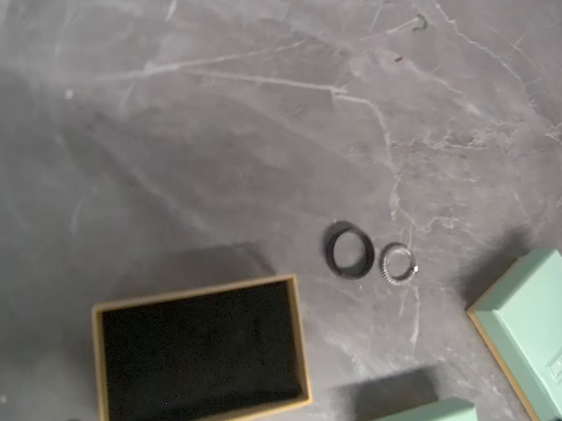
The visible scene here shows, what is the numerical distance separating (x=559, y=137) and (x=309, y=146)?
164 millimetres

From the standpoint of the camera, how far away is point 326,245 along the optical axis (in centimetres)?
22.3

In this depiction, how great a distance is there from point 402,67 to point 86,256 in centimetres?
18.0

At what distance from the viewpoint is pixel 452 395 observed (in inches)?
8.91

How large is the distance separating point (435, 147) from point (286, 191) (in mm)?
89

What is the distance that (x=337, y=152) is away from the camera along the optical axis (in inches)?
9.12

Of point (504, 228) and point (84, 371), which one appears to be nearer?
point (84, 371)

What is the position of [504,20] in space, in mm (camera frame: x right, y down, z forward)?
(141, -113, 272)

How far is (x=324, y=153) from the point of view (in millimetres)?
230

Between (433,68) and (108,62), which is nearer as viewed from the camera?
(108,62)

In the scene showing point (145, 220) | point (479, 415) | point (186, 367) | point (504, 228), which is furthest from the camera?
point (504, 228)

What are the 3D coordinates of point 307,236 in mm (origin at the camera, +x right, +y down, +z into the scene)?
(14, 11, 221)

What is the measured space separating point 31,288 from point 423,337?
17.4 cm

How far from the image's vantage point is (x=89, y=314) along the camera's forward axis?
19.6 centimetres

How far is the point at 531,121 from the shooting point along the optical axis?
265 mm

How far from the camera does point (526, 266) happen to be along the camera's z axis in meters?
0.224

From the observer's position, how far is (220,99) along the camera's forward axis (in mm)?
221

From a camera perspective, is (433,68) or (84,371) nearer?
(84,371)

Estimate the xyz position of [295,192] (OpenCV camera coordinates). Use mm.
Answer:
(8, -9, 223)

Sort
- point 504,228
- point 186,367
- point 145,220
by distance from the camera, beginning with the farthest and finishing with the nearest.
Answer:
point 504,228, point 145,220, point 186,367

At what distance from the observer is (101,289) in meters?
0.199

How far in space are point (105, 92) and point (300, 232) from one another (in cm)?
10.5

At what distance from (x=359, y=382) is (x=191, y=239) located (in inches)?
3.89
